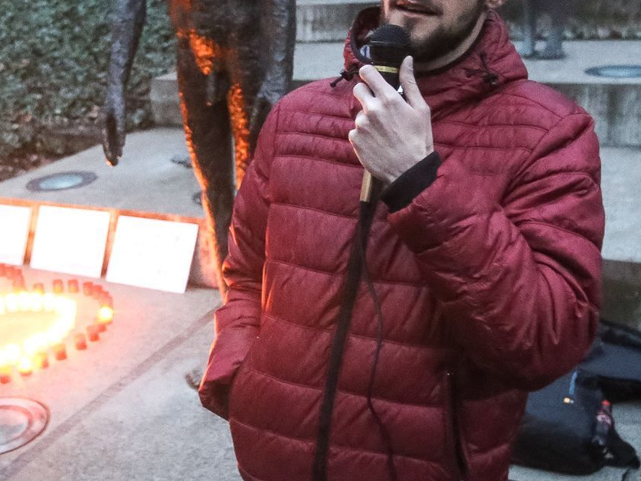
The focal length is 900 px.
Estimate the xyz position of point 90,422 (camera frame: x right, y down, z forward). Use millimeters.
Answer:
(-1005, 793, 3874)

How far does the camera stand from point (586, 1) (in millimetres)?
8022

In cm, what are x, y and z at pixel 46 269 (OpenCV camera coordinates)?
(-181, 20, 576)

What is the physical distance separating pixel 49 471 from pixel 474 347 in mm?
2491

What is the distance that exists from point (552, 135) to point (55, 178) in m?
5.35

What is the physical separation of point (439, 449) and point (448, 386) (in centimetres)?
11

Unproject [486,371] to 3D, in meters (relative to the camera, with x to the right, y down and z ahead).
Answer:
(0.28, 0.23, 1.65)

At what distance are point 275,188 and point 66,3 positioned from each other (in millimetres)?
9738

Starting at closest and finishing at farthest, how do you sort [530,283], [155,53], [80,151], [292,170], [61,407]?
[530,283], [292,170], [61,407], [80,151], [155,53]

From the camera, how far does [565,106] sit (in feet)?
5.65

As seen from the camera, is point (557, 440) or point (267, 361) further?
point (557, 440)

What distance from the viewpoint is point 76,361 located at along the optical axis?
14.7 feet

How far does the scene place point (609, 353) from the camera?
3.89 m

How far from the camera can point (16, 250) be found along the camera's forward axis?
5887 millimetres

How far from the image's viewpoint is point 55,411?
3.99 metres

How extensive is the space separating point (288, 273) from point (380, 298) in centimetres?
20

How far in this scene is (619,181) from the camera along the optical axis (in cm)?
542

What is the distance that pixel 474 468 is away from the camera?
65.8 inches

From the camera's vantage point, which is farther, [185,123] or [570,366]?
[185,123]

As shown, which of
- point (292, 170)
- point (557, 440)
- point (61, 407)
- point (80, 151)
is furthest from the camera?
point (80, 151)

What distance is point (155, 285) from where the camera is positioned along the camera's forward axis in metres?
5.41

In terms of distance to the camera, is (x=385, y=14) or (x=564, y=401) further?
(x=564, y=401)

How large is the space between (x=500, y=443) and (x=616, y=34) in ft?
22.6
